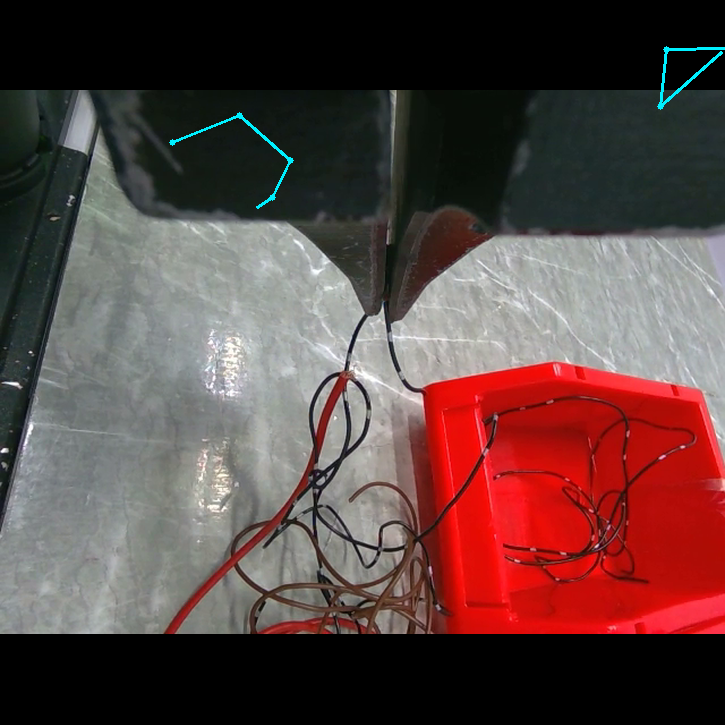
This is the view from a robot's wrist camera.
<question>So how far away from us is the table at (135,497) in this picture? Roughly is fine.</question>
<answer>approx. 176 mm</answer>
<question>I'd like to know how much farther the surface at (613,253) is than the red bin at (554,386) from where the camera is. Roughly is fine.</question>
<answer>approx. 234 mm</answer>
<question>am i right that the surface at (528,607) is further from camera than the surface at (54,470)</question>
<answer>yes</answer>
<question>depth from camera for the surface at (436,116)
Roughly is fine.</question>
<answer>approx. 62 mm</answer>
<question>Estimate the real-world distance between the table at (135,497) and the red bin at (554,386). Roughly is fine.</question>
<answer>approx. 195 mm</answer>
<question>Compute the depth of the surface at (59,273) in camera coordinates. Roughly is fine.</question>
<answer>approx. 188 mm</answer>
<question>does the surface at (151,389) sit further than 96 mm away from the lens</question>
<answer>yes</answer>
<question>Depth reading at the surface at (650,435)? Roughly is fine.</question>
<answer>approx. 289 mm</answer>
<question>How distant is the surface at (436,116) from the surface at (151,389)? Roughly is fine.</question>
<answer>approx. 172 mm</answer>
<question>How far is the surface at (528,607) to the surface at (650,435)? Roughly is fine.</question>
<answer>approx. 154 mm</answer>
